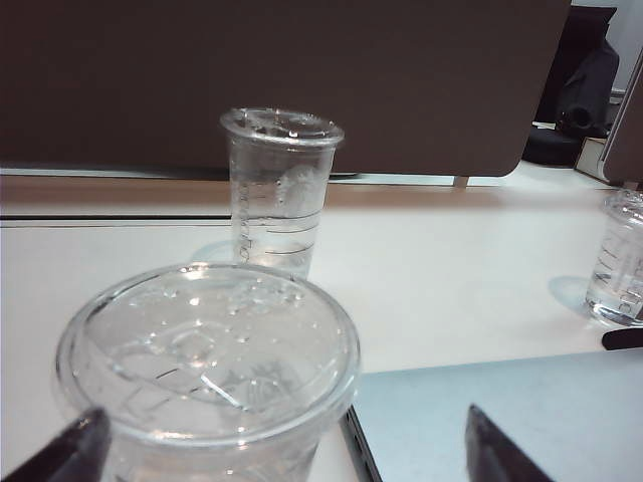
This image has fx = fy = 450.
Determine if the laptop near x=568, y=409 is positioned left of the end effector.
nope

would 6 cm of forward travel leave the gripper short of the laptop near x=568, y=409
yep

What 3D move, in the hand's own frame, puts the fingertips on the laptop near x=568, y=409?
right by 16.0 cm / down by 15.6 cm / forward by 14.2 cm

